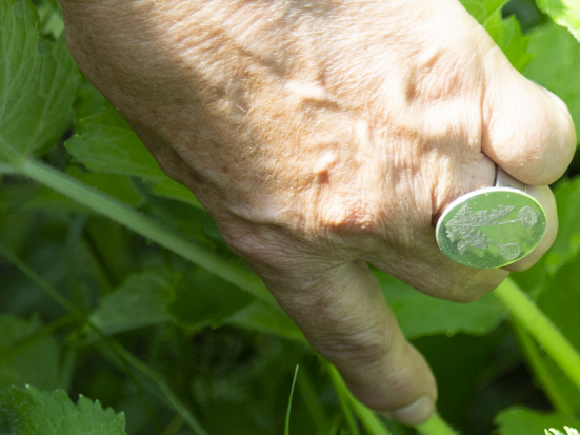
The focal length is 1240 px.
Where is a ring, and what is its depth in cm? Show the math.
Pixel: (492, 224)
Edges: (439, 246), (541, 204)
Span in the image = √((541 - 439)² + (246 - 204)²) = 110 px
Real span ≈ 2.6 cm
Distance from the camera = focal length · real span / span in the image = 1240 · 2.6 / 110 = 29.3 cm
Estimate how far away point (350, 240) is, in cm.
29.6
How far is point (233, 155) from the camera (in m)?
0.29
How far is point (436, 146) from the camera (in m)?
0.28
